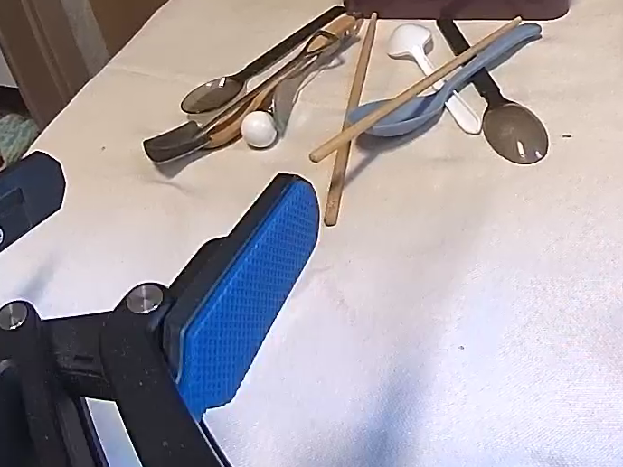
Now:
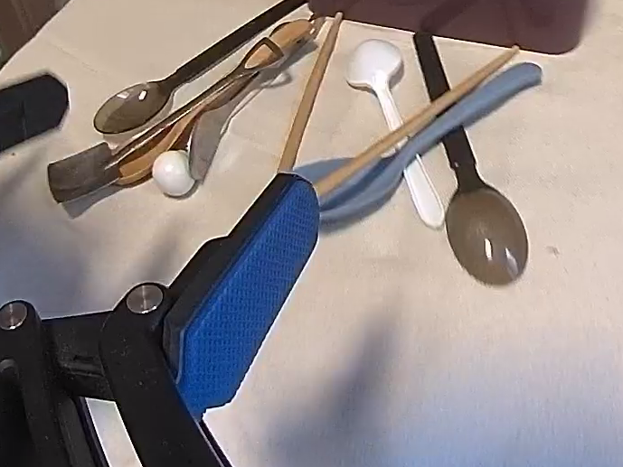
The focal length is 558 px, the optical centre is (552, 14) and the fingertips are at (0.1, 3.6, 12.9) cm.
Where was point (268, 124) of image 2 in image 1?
[330, 91]
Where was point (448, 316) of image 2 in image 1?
[492, 189]
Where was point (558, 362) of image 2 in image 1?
[582, 206]
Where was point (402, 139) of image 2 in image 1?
[439, 81]
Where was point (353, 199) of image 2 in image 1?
[407, 123]
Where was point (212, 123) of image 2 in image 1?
[287, 91]
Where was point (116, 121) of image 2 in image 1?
[203, 103]
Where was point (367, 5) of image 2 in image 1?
[396, 7]
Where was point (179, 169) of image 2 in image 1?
[264, 123]
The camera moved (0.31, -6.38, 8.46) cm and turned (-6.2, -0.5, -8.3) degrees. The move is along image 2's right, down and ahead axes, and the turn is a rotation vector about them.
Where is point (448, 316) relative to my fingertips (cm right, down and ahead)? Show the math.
In image 1: (492, 189)
Lens distortion: too large to triangulate
Depth ≈ 18.8 cm
Right of the camera ≈ -4.0 cm
Down from the camera ≈ 11.5 cm
Offset = (right, down, depth) − fingertips = (-4.0, 11.5, 18.8) − (0.1, 3.6, 12.9) = (-4.1, 7.9, 5.9) cm
Would the fingertips close on that exact spot? no
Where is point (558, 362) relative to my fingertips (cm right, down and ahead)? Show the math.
In image 1: (582, 206)
Lens distortion: too large to triangulate
Depth ≈ 17.6 cm
Right of the camera ≈ 0.2 cm
Down from the camera ≈ 12.8 cm
Offset = (right, down, depth) − fingertips = (0.2, 12.8, 17.6) − (0.1, 3.6, 12.9) = (0.1, 9.2, 4.7) cm
Would the fingertips close on that exact spot? no
